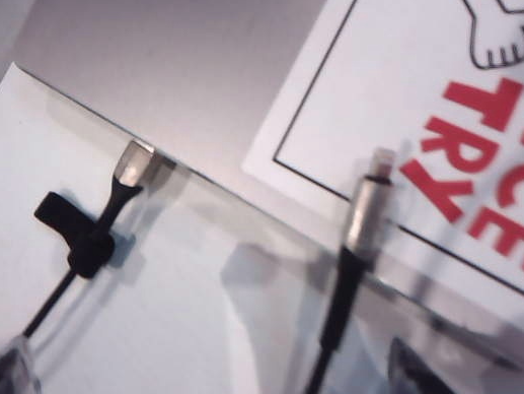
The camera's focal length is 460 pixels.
To grab the red-and-white sticker at (x=466, y=83), do I steer left or right?
Answer: right
By how much, and which way, is the small black clip at (x=76, y=231) off to the side of the gripper? Answer in inches. Roughly is fine.
Answer: left 2
How deep is the small black clip at (x=76, y=231) relative to the fingertips, in the gripper's pointing direction? Answer in inches. Roughly is fine. Just the number.
Answer: 3
